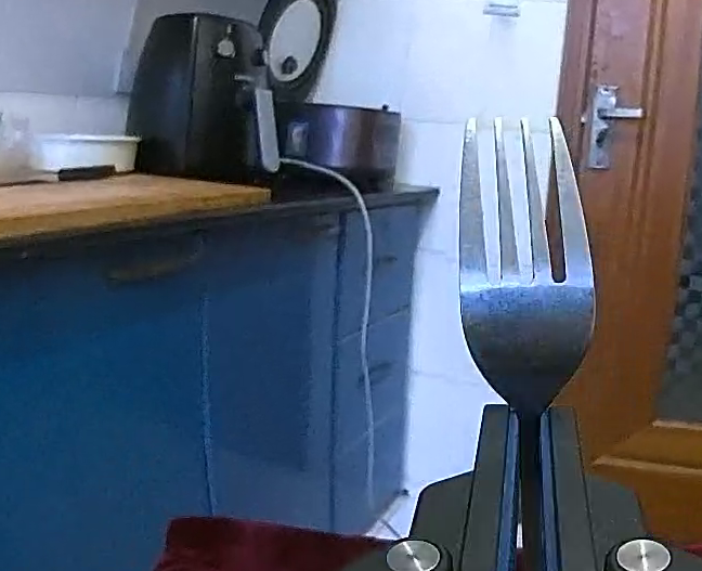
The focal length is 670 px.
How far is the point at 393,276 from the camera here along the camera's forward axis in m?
1.448

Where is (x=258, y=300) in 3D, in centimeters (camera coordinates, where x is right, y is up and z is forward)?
(-13.8, -2.3, 98.7)

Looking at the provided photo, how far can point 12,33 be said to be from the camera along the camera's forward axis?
3.327ft

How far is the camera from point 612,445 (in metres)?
1.413

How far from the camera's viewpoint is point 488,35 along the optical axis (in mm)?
1410

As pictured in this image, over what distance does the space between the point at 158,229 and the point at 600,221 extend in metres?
0.955

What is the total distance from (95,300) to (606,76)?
1.104 metres

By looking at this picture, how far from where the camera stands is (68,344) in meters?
0.661

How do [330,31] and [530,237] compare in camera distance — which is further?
[330,31]

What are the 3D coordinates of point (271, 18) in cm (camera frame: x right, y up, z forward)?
(-19.2, 55.5, 134.8)

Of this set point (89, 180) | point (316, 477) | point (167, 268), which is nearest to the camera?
point (167, 268)

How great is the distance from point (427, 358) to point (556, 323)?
150.6cm

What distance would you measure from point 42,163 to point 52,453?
457 mm

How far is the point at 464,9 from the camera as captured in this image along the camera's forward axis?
1.425 metres

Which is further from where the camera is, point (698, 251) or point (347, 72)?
point (347, 72)

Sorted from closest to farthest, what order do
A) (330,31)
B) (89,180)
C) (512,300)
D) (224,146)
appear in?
1. (512,300)
2. (89,180)
3. (224,146)
4. (330,31)

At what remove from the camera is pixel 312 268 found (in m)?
1.116

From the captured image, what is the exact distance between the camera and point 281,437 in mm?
1097

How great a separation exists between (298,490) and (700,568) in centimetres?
115.5

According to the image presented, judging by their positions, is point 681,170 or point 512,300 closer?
point 512,300

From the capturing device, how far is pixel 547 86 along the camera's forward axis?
137.0 centimetres

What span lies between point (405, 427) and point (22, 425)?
115.5 centimetres

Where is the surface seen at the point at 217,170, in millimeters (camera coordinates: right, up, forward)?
(-234, 190, 1123)
